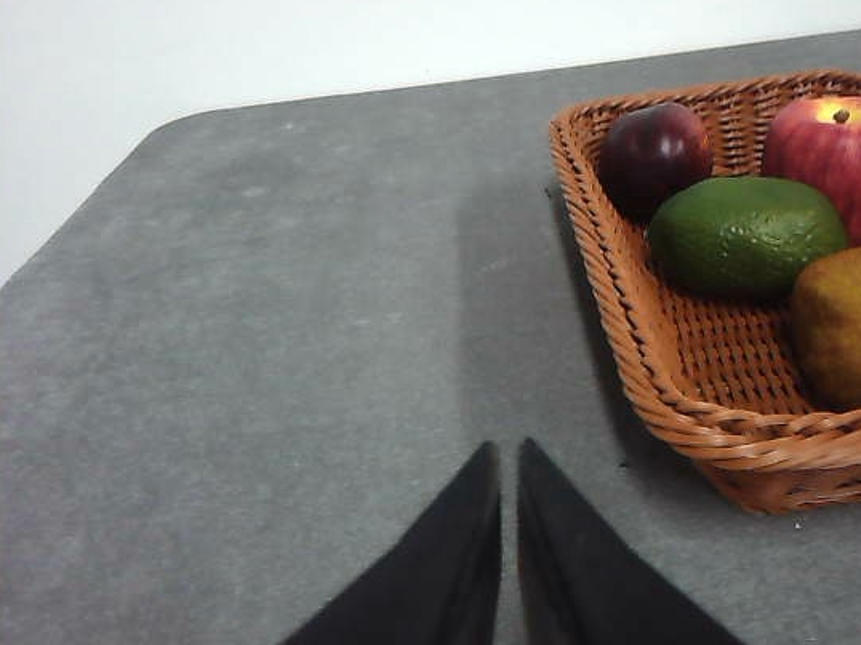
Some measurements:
To set a block down between the dark red round fruit at (655, 151) and the red-yellow apple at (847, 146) in the image, which side of the red-yellow apple should it go on, left or right?
Left
Which vertical edge of the frame is not the closest one to the red-yellow apple, right or left?
Left
